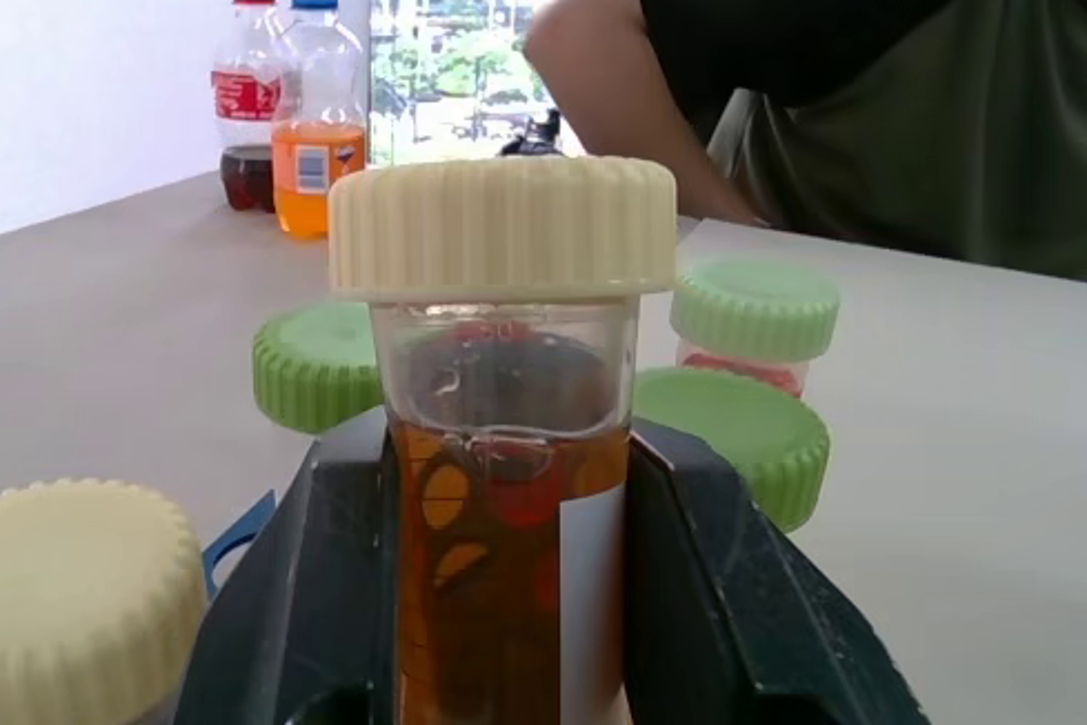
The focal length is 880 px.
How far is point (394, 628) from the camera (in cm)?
6.2
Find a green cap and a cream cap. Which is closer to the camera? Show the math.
Green cap: at (761, 430), depth ≈ 14.5 cm
Cream cap: at (38, 619), depth ≈ 9.6 cm
Compare the depths: 9.6 < 14.5
Closer: cream cap
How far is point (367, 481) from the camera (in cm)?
7.7
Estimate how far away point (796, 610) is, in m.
0.063
